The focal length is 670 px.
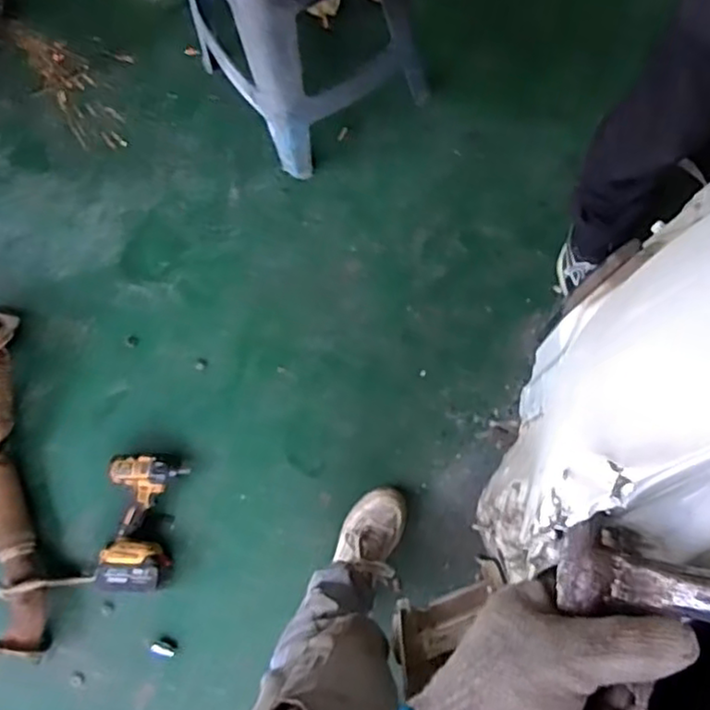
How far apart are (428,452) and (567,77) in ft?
2.704

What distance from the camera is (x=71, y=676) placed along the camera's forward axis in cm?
134.2

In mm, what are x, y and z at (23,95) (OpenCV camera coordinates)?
(-708, -564, 1561)

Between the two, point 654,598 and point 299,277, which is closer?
point 654,598

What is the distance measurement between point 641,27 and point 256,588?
1.467 metres

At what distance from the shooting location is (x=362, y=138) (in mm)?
1497

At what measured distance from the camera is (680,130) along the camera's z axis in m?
0.949

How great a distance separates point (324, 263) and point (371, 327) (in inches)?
6.76

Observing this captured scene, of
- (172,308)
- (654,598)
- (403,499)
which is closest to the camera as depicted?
(654,598)

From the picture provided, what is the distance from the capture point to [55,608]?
143.7 cm

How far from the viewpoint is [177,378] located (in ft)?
4.707

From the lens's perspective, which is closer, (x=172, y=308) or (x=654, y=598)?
(x=654, y=598)

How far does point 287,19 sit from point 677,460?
102.2cm

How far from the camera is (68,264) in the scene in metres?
1.507

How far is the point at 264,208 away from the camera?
1.464 metres

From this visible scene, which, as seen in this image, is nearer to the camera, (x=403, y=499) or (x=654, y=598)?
(x=654, y=598)

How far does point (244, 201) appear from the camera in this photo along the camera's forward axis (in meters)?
1.468

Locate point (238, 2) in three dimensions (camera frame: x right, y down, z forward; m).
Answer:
(-0.174, -0.543, 1.066)

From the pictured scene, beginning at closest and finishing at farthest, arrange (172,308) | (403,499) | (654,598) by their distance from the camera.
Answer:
(654,598) → (403,499) → (172,308)

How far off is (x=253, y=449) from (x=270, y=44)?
74.7cm

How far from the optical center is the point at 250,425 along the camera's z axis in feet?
4.573

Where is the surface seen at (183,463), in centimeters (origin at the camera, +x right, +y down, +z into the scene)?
(-32.5, 21.0, 135.3)

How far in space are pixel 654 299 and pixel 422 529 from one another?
1014 mm
